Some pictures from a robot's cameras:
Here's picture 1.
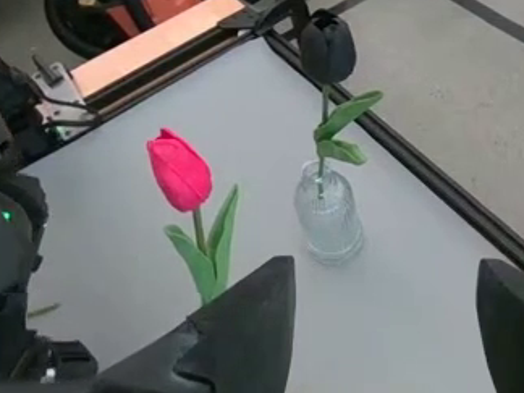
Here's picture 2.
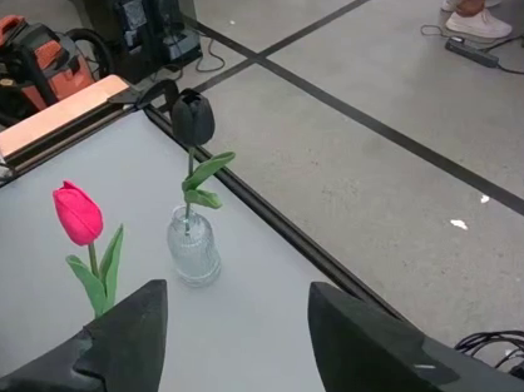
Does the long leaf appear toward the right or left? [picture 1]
right

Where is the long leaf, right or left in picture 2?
left

